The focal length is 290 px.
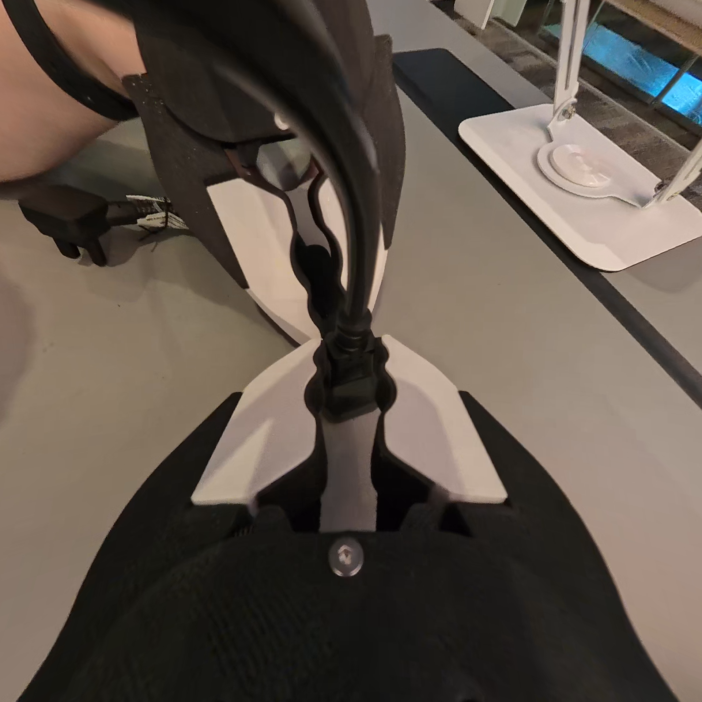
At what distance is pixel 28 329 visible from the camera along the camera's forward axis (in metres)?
0.185

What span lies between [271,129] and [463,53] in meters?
0.487

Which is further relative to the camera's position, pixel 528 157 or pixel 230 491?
pixel 528 157

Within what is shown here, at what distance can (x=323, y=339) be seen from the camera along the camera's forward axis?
12.2 centimetres

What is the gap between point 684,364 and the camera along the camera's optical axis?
21.5 centimetres

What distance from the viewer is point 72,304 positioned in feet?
0.639

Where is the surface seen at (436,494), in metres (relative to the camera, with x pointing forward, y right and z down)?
(0.064, 0.019, 0.031)

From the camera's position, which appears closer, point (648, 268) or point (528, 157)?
point (648, 268)

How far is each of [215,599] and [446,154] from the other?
1.221 ft

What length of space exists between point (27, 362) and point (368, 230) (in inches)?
8.92

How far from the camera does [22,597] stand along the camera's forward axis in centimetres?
13.1

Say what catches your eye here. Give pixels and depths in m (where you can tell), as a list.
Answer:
- power cord [357, 212]
- black plug [72, 224]: 0.174 m

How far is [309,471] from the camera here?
0.233ft

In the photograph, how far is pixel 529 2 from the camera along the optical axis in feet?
8.598

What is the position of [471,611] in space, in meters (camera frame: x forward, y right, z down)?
(0.044, 0.018, 0.039)

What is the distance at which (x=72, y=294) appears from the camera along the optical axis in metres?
0.198

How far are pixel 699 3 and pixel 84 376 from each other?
1.247 ft

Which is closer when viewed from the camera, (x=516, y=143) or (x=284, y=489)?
(x=284, y=489)
